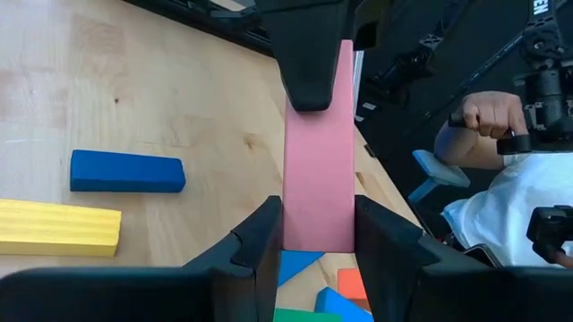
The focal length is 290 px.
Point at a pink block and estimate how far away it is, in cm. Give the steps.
Position in the image: (319, 131)
Opposite edges: (285, 146), (353, 146)
Apparent size = 353 − 285 = 68 px
True size ≈ 2.3 cm
Distance from the camera = focal length × true size ÷ apparent size = 290 × 2.3 ÷ 68 = 9.8 cm
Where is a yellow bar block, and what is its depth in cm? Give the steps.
Position in the image: (45, 228)
Opposite edges: (59, 255), (60, 205)
Apparent size = √((60 − 59)² + (255 − 205)²) = 50 px
True size ≈ 2.7 cm
Distance from the camera = focal length × true size ÷ apparent size = 290 × 2.7 ÷ 50 = 15.7 cm
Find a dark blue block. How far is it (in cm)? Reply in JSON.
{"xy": [295, 259], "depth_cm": 23.3}
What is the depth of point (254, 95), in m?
0.392
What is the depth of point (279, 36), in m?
0.097
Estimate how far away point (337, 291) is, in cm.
25.5
